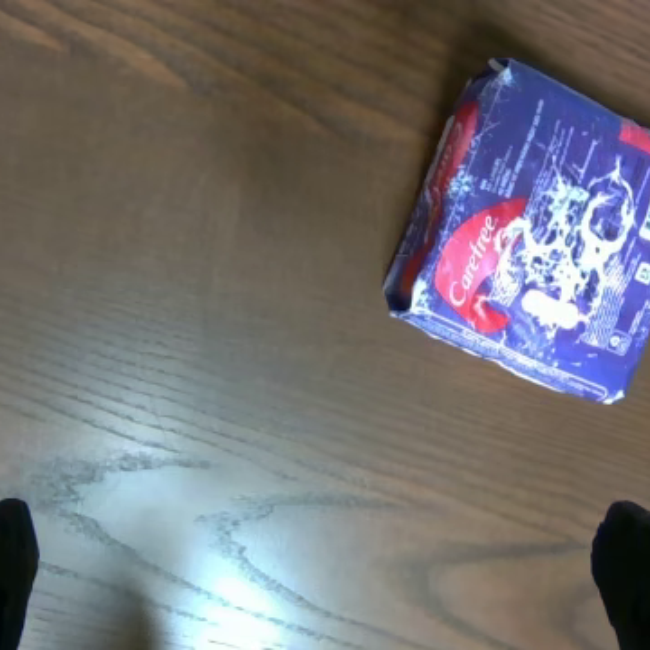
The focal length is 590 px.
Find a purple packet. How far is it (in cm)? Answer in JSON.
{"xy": [531, 268], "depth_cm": 26.1}
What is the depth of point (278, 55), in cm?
29.6
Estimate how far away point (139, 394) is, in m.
0.30
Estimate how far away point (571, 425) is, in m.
0.34
